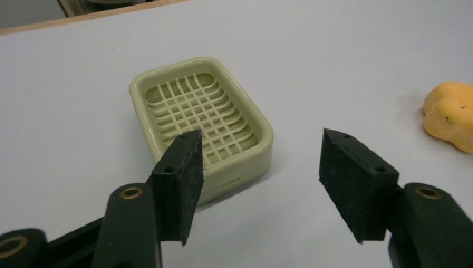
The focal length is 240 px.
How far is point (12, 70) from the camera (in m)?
0.263
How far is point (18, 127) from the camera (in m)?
0.212
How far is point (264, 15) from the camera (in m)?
0.352
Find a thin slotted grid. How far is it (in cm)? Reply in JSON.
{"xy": [195, 108], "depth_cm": 20.8}
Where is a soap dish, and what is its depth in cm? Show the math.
Pixel: (202, 122)
Edges: (150, 149), (252, 101)
Size in pixels = sqrt((252 - 150)^2 + (149 - 101)^2) = 113 px
Real size: about 8.4 cm
Depth = focal length * real size / size in pixels = 240 * 8.4 / 113 = 17.8 cm
